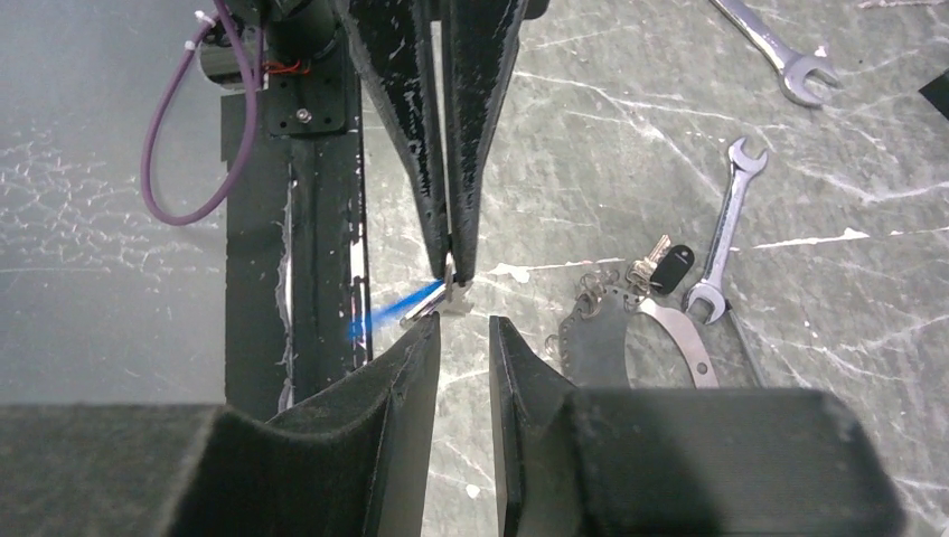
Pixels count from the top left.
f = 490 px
(1) If this photo were printed on thin paper, held up to a light and viewed from the back, on which side would the black tag at 674,267 be: right or left?
Solution: left
(2) Relative to the gripper in the camera image, which side does the black tag at 674,267 leave unoccupied, left or right?
Solution: left
